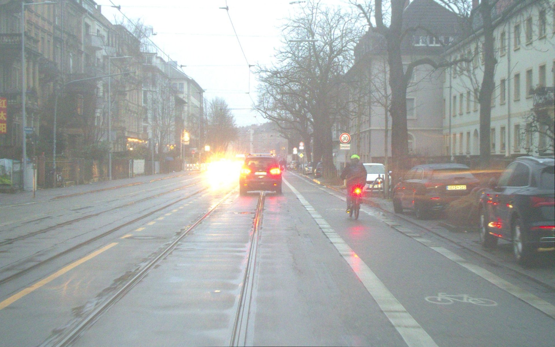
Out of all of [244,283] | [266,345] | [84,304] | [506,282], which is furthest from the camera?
[506,282]

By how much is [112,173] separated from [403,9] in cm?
3913

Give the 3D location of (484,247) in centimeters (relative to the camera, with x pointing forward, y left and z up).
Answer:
(1846, -390, -143)

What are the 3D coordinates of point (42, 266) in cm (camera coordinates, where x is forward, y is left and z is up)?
(1416, 333, -137)

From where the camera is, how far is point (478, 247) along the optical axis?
60.2 ft

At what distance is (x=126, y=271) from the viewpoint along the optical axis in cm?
1366

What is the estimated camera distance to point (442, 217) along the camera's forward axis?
26.5 meters

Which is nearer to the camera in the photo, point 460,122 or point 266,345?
point 266,345

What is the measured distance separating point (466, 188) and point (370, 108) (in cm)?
2732

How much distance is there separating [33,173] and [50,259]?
31317mm

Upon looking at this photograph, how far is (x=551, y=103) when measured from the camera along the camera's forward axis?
163 feet

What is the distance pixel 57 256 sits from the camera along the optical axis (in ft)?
50.6

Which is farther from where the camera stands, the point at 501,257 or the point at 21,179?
the point at 21,179

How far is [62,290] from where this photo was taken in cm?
1161

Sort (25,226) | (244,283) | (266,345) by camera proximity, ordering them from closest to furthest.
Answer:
1. (266,345)
2. (244,283)
3. (25,226)

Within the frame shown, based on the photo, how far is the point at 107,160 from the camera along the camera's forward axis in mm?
66608

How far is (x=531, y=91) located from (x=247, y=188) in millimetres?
22519

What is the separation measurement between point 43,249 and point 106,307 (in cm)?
665

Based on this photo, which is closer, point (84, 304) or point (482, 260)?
point (84, 304)

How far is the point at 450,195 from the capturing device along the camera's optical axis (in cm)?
2538

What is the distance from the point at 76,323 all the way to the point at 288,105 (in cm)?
4704

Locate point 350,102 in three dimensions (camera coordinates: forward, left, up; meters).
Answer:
(55.78, -4.22, 3.79)

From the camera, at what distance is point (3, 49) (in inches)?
2449
